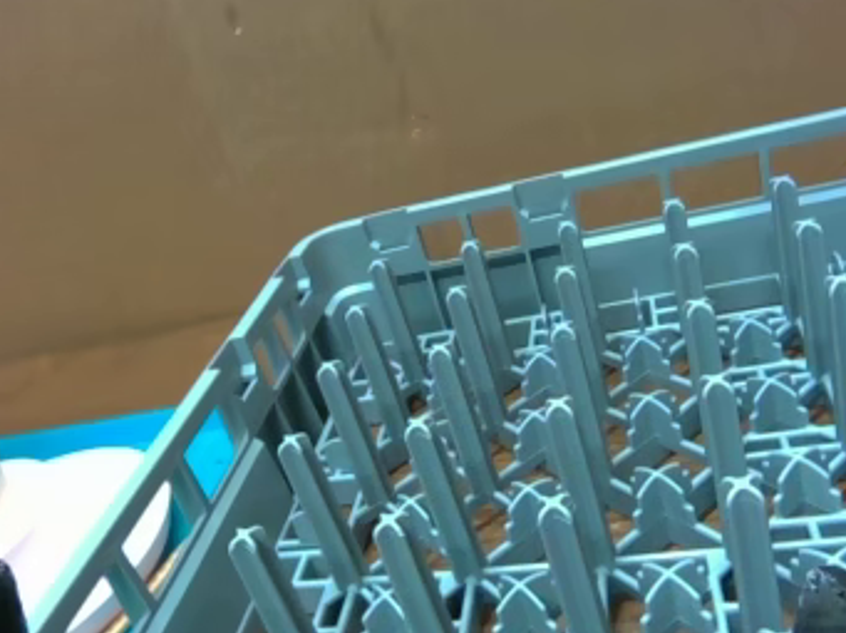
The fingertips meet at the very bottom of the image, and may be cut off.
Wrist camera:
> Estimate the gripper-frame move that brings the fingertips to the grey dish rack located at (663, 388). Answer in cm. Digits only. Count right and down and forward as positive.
(12.6, 12.9, 27.7)
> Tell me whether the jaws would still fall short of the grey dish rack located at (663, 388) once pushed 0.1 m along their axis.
Yes.
